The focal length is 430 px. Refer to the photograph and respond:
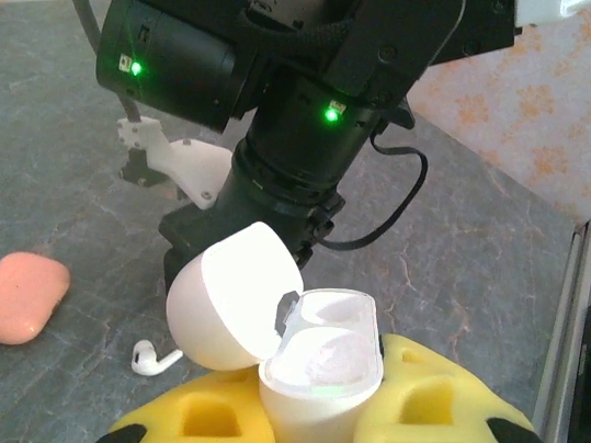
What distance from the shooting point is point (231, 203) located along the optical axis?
23.5cm

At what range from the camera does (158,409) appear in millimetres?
68

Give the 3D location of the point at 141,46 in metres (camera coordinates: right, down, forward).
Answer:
(-0.061, -0.070, 0.172)

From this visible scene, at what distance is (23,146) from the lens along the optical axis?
0.375 m

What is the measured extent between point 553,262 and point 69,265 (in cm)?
52.4

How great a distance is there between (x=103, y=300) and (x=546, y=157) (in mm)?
638

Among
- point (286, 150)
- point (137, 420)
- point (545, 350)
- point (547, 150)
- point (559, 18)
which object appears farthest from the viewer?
point (547, 150)

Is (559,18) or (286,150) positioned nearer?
(559,18)

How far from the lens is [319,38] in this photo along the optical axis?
0.161 meters

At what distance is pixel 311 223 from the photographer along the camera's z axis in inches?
9.44

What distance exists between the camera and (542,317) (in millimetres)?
445

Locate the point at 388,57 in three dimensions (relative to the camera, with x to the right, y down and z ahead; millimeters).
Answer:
(33, -59, 152)

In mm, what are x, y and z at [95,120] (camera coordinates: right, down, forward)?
(-196, -100, 426)

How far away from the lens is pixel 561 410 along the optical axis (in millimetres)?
369

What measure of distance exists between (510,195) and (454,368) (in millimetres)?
597

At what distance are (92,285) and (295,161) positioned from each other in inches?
7.59

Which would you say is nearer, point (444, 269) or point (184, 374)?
point (184, 374)

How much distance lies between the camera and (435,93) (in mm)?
698

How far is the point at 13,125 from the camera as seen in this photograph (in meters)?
0.387

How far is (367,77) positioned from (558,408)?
0.365 m

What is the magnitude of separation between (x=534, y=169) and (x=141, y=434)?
2.385ft

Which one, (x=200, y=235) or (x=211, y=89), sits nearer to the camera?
(x=211, y=89)

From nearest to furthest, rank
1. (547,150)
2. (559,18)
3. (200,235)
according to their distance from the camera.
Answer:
(559,18), (200,235), (547,150)
